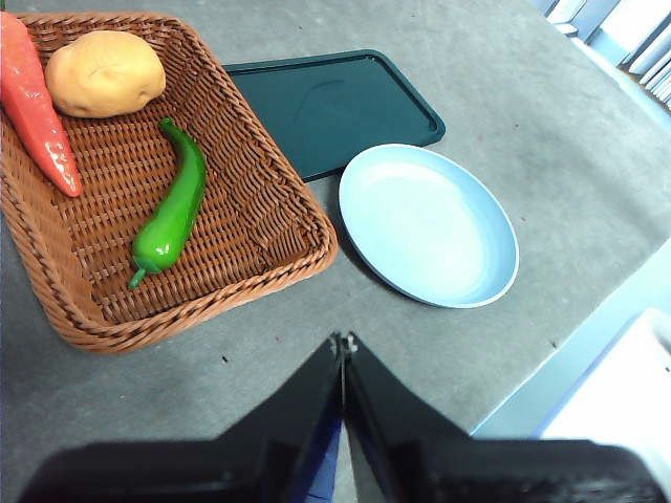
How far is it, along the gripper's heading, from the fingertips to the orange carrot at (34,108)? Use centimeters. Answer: Close to 23.7cm.
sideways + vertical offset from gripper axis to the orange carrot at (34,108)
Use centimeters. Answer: The alignment correction needed for the orange carrot at (34,108) in the gripper's own frame is 21.9cm left and 4.9cm up.
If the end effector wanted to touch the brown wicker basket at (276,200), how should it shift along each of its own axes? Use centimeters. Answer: Move the gripper 5.5cm left, 2.5cm down and 26.3cm forward.
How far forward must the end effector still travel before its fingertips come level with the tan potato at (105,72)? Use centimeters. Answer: It's 27.9cm.
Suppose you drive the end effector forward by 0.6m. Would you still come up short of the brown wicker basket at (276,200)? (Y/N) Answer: N
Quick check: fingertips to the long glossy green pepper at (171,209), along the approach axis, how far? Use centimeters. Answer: 22.4cm.
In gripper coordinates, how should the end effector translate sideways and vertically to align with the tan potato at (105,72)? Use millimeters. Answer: To center the tan potato at (105,72) on the tool axis, the gripper moves 184mm left and 72mm up.
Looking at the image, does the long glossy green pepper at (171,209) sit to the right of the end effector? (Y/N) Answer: N
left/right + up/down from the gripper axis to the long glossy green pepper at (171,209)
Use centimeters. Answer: The gripper should go 12.6cm left and 2.1cm down.
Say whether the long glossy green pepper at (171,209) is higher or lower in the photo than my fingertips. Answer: The long glossy green pepper at (171,209) is higher in the photo.
